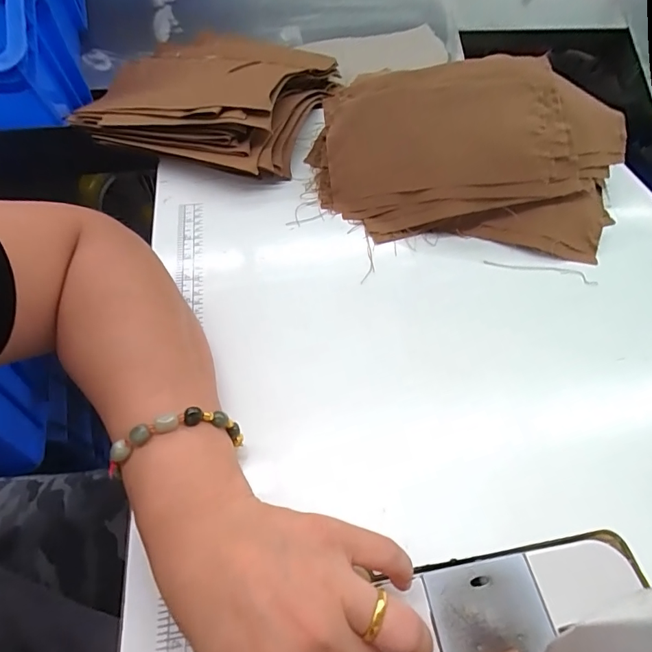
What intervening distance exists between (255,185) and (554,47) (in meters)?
0.759

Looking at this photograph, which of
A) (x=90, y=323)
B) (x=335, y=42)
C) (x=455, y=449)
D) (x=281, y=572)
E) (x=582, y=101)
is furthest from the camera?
(x=335, y=42)

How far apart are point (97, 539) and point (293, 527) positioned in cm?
20.4

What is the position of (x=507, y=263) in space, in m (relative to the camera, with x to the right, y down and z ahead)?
(0.171, -0.059, 0.395)

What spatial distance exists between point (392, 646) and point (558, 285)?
0.340 metres

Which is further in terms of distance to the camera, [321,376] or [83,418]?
[83,418]

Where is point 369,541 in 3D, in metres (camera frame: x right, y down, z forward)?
(0.022, 0.107, 0.209)

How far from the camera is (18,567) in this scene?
32.0 cm

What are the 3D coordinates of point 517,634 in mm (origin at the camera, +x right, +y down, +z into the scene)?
(105, 169, 229)

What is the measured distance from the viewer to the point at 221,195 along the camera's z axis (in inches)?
17.07

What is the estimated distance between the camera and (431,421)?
19.25 inches

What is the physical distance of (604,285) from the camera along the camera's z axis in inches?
15.51

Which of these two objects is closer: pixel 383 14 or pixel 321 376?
pixel 321 376

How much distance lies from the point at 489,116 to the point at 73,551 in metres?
0.515

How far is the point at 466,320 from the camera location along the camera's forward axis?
436 millimetres

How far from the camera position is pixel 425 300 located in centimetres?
42.9

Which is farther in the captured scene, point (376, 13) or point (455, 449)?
point (376, 13)

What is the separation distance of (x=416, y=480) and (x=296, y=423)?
156 mm

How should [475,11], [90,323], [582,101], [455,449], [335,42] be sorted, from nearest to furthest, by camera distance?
[90,323] → [582,101] → [455,449] → [335,42] → [475,11]

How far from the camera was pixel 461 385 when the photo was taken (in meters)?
0.469

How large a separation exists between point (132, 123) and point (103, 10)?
36.0 cm

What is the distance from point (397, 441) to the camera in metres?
0.501

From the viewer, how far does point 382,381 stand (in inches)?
19.02
